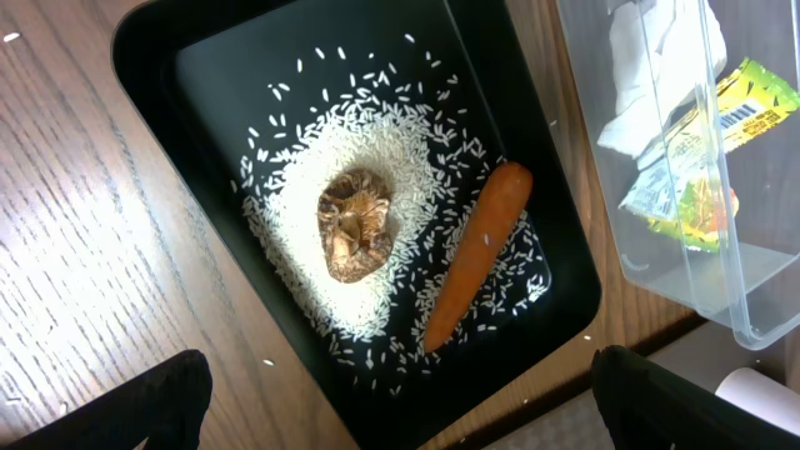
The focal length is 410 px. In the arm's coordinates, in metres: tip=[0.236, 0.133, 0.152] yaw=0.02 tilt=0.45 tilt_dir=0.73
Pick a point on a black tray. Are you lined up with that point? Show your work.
Black tray: pixel (465, 29)
Spot straight below the gripper: (309, 239)
Gap right in the image ≈ 0.096 m
Gap up in the image ≈ 0.126 m
Image right, in the arm's axes = (cos(yaw), sin(yaw)) = (cos(0.02), sin(0.02)) = (1.000, 0.020)
Image up, in the arm's axes = (-sin(yaw), cos(yaw)) = (-0.020, 1.000)
Move = gap right × image right + gap up × image up = 0.096 × (1.000, 0.020) + 0.126 × (-0.020, 1.000) = (0.093, 0.128) m
Target = tip + move = (0.236, 0.133) + (0.093, 0.128) = (0.329, 0.261) m
Length of the move = √(0.093² + 0.128²) = 0.158 m
Lined up (within 0.02 m)? 0.158 ≥ 0.02, so no
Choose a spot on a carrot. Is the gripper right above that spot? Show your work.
Carrot: pixel (498, 208)
Spot straight below the gripper: (309, 239)
Gap right in the image ≈ 0.112 m
Gap up in the image ≈ 0.018 m
Image right, in the arm's axes = (cos(yaw), sin(yaw)) = (cos(0.02), sin(0.02)) = (1.000, 0.020)
Image up, in the arm's axes = (-sin(yaw), cos(yaw)) = (-0.020, 1.000)
Move = gap right × image right + gap up × image up = 0.112 × (1.000, 0.020) + 0.018 × (-0.020, 1.000) = (0.112, 0.020) m
Target = tip + move = (0.236, 0.133) + (0.112, 0.020) = (0.348, 0.153) m
Length of the move = √(0.112² + 0.020²) = 0.114 m
Lined up (within 0.02 m)? 0.114 ≥ 0.02, so no
